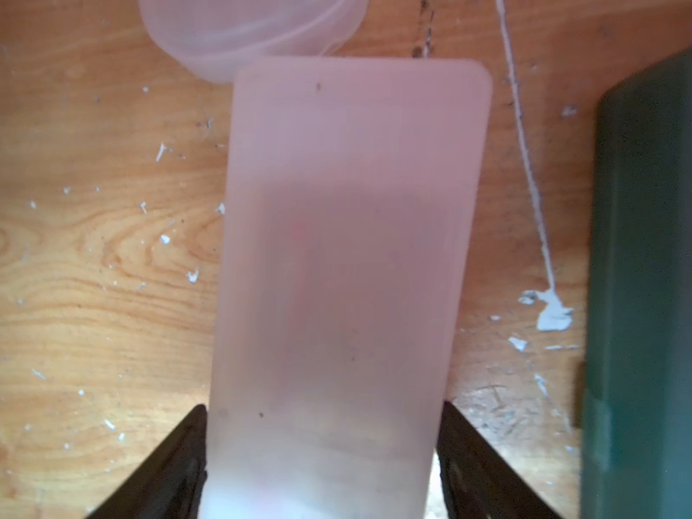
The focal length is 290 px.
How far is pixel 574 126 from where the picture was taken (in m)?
0.094

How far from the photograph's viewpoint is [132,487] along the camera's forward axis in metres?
0.061

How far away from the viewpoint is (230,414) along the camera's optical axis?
8.0 centimetres

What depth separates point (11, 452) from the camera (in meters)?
0.127

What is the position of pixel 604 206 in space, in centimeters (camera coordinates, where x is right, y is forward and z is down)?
(7.5, 9.0, -1.4)

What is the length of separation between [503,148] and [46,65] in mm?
178

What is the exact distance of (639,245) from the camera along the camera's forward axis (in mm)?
80

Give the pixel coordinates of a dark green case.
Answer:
[672, 269]

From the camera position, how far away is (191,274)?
109 mm

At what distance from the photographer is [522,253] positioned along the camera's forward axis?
0.098 meters

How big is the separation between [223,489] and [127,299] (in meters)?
0.078

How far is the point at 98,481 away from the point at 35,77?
16.5cm

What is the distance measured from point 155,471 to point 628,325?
124 mm

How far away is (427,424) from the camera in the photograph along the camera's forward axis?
3.23 inches

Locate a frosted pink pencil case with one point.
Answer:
[344,248]

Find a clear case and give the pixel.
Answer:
(250, 31)

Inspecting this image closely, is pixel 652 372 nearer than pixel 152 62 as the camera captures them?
Yes

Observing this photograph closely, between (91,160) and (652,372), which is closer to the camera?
(652,372)

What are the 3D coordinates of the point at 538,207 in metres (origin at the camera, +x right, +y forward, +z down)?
(0.060, 0.097, -0.015)
